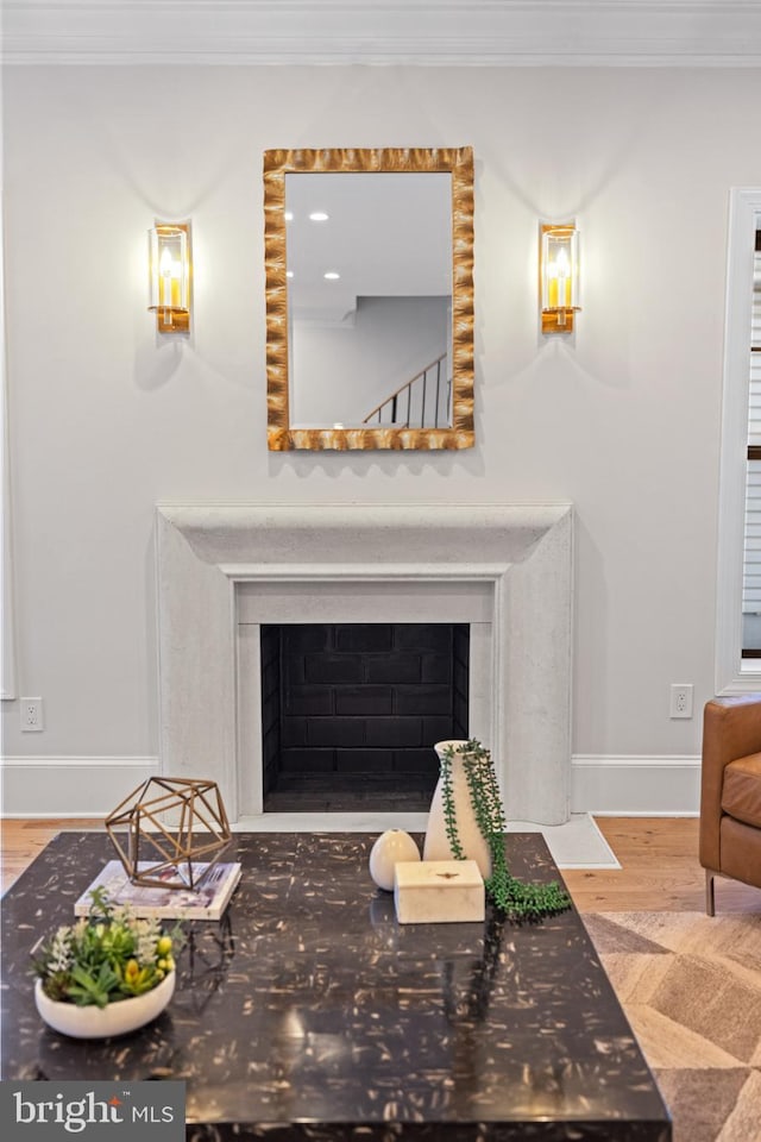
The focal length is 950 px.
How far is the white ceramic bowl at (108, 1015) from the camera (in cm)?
136.6
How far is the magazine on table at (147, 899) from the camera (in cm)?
181.8
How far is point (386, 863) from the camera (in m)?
1.879
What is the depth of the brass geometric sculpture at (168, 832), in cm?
190.6
